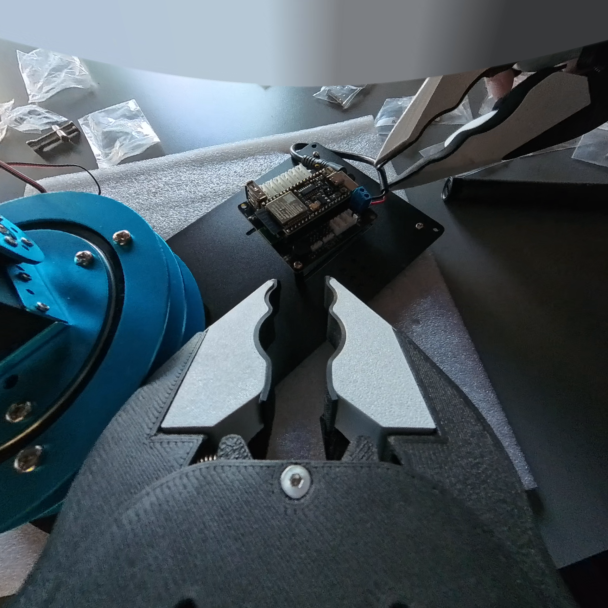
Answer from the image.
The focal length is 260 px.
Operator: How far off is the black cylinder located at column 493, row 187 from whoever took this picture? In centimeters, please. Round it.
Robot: 18 cm
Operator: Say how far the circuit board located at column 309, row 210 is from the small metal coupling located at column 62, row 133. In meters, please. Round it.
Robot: 0.28 m
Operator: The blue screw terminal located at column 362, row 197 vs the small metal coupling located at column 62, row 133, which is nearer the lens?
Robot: The blue screw terminal
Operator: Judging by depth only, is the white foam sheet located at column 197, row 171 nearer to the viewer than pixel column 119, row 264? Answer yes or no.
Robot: No
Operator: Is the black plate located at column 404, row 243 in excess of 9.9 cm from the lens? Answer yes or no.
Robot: Yes
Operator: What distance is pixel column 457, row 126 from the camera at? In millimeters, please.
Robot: 226 mm
